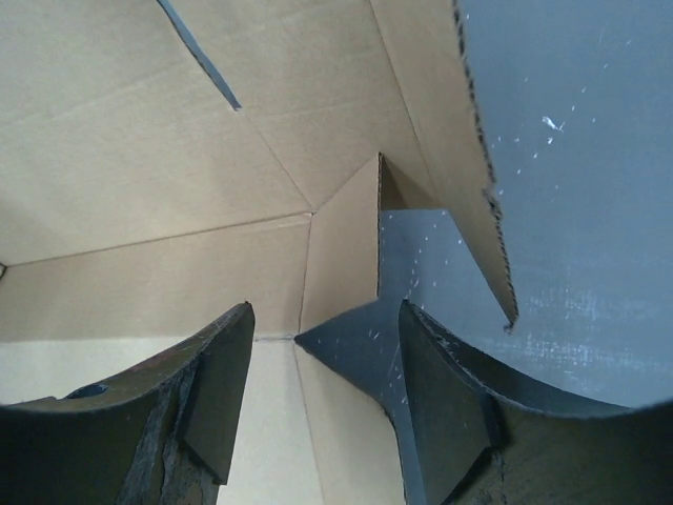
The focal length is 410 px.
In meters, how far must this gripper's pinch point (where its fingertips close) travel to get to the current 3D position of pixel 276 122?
0.075

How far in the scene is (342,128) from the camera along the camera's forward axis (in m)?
0.156

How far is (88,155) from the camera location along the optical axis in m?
0.189

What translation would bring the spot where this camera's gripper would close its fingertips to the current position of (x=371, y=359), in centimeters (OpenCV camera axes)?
(2.5, 4.3, 10.5)

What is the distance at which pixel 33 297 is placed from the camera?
26.1 cm

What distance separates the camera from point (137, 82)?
6.04 inches

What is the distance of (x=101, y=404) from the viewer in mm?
63

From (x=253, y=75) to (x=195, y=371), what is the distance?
10.5 centimetres

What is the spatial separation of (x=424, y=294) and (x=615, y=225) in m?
0.112

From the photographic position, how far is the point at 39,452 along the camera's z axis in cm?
4.5

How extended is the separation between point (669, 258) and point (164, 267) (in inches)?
10.70

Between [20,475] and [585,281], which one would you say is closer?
[20,475]

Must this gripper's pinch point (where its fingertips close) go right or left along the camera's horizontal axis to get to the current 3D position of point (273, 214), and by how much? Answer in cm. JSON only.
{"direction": "left", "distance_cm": 2.7}

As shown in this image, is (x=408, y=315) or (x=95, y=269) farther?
(x=95, y=269)

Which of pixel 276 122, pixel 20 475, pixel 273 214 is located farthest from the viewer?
pixel 273 214

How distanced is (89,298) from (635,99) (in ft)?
1.088

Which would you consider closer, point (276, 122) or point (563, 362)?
point (276, 122)

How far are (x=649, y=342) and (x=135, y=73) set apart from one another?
0.901 ft

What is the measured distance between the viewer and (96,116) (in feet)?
0.556

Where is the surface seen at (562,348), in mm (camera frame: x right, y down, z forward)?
(126, 52, 228)

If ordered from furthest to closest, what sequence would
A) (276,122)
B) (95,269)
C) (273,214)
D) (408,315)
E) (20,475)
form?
(95,269)
(273,214)
(276,122)
(408,315)
(20,475)

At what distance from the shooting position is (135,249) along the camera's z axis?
24.0 cm

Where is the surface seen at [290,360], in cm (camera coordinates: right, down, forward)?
(-1.9, 4.4, 17.5)

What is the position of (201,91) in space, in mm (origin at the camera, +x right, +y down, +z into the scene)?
(-50, -61, 153)

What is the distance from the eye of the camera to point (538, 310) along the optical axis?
0.763ft

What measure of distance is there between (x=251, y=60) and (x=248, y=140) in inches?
1.37

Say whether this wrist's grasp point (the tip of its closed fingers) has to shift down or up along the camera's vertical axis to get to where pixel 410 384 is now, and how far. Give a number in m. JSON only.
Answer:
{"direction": "down", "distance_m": 0.019}
